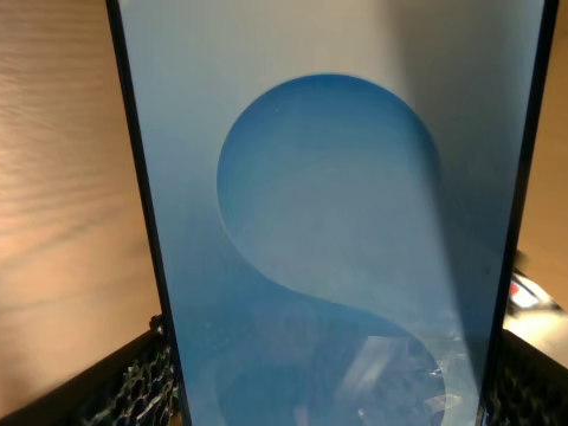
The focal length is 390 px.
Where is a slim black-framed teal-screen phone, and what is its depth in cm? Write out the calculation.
Pixel: (334, 116)
Opposite edges: (144, 212), (521, 212)
Apparent size = 521 - 144 = 377 px
Real size: about 7.5 cm
Distance from the camera = focal length * real size / apparent size = 390 * 7.5 / 377 = 7.8 cm
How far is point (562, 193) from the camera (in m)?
0.732
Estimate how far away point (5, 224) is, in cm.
17.8
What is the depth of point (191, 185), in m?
0.075
